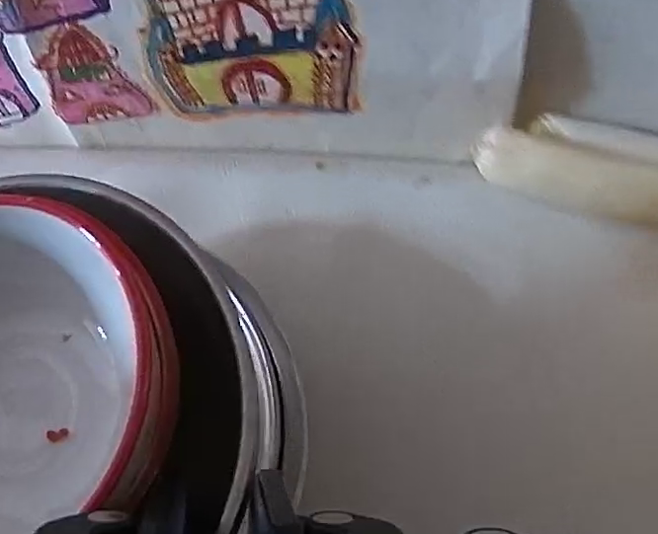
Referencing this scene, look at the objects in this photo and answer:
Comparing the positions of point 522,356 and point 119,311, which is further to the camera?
point 522,356

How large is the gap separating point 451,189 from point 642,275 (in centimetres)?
8.1

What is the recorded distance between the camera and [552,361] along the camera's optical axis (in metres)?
0.245

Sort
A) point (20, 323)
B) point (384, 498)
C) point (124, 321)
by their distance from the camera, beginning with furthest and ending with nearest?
point (384, 498) > point (20, 323) > point (124, 321)

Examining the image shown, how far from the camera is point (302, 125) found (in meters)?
0.290

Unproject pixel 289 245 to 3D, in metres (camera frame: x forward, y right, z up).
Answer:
(0.281, -0.015, 0.008)

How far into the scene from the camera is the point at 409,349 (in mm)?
254

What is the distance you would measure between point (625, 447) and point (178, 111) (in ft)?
0.707

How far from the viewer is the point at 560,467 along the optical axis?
0.741 feet

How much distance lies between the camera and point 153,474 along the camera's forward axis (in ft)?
0.419

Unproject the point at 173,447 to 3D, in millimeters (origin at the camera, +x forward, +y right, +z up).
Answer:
(132, -29, -34)

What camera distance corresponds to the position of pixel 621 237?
26.4 centimetres

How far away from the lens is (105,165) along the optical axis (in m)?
0.313

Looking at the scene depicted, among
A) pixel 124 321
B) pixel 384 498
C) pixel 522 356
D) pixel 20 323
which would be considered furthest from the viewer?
pixel 522 356

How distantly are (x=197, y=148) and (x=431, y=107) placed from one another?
104 millimetres

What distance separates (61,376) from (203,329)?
41 millimetres

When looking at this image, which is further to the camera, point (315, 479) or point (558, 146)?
point (558, 146)

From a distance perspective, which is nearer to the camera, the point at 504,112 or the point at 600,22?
the point at 600,22

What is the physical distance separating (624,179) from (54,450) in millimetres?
214

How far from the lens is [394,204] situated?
283 millimetres

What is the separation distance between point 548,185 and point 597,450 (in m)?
0.098

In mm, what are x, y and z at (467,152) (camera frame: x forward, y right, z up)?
(283, 55, 45)

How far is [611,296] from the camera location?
254 mm
